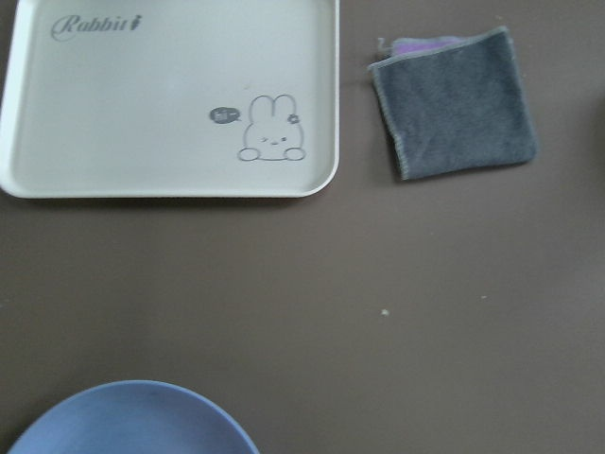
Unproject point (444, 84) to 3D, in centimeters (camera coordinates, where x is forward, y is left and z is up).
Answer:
(39.3, -12.7, 12.7)

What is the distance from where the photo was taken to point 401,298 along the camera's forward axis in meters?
0.371

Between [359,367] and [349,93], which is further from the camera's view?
[349,93]

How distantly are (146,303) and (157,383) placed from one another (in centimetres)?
7.3

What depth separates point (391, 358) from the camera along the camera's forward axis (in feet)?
1.190

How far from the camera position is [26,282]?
382mm

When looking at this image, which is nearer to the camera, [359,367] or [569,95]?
[359,367]

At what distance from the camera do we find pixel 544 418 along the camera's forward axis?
1.151 ft

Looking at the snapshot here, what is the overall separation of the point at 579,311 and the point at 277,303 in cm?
25.4

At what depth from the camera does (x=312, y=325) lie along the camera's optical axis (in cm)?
36.9

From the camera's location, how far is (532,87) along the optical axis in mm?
401

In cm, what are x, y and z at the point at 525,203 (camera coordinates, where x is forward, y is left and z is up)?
(38.3, -19.4, 1.9)

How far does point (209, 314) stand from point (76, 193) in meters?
0.158

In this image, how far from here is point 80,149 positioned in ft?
1.315

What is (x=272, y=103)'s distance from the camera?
1.324ft

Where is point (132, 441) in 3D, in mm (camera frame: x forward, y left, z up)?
(353, 138, -175)

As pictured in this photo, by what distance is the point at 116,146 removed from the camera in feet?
1.314

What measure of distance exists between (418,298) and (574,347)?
133 millimetres

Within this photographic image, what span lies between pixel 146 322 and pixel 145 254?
5.8cm

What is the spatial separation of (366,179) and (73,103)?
0.283 meters

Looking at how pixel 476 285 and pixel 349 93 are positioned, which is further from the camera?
pixel 349 93
